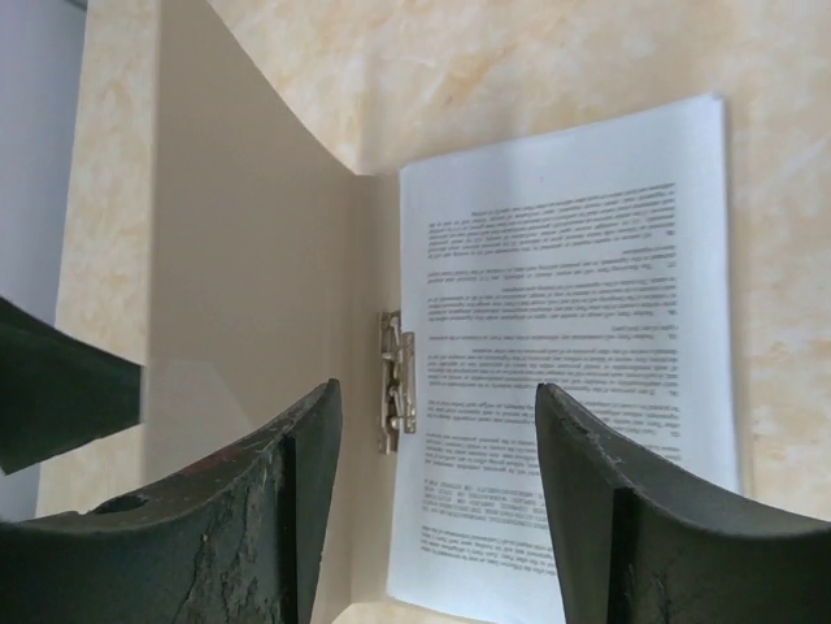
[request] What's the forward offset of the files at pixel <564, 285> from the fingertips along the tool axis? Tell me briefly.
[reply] 6.1 in.
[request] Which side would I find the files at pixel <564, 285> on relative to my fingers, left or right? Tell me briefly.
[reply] Going by the photo, right.
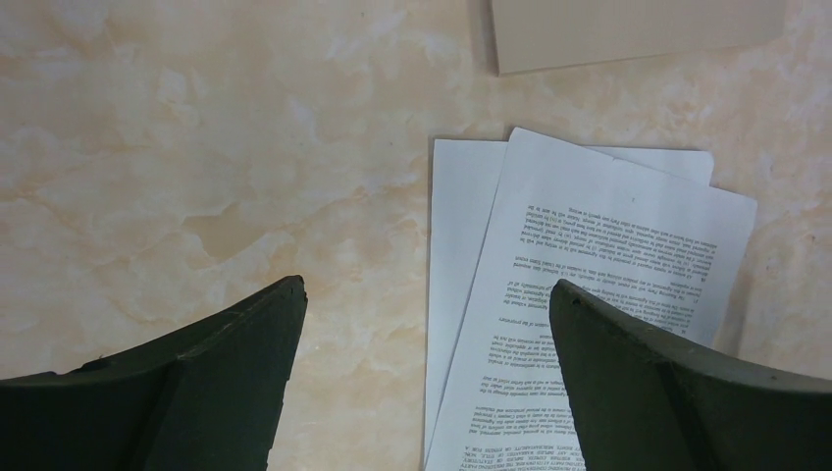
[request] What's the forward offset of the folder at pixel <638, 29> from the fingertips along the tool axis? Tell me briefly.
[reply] 8.0 in.
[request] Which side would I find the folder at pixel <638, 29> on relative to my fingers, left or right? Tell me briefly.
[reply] Going by the photo, right.
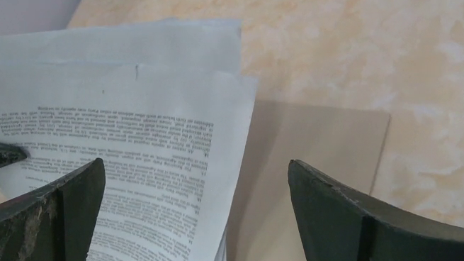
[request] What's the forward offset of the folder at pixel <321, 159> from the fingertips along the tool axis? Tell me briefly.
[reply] 2.9 in.
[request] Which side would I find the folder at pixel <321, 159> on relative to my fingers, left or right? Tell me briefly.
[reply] Going by the photo, right.
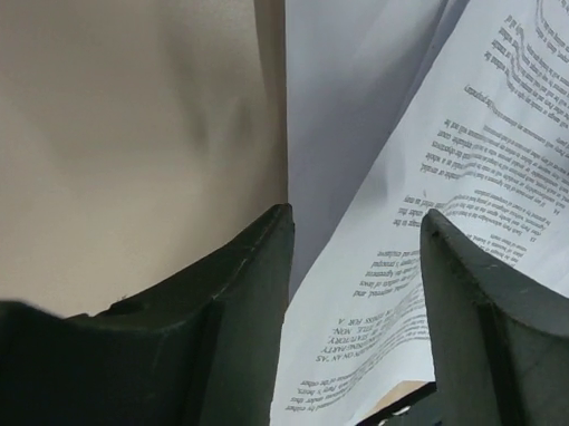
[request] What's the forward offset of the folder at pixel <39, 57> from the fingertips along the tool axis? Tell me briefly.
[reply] 0.8 in.
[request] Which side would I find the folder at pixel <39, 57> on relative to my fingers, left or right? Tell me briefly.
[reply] Going by the photo, left.
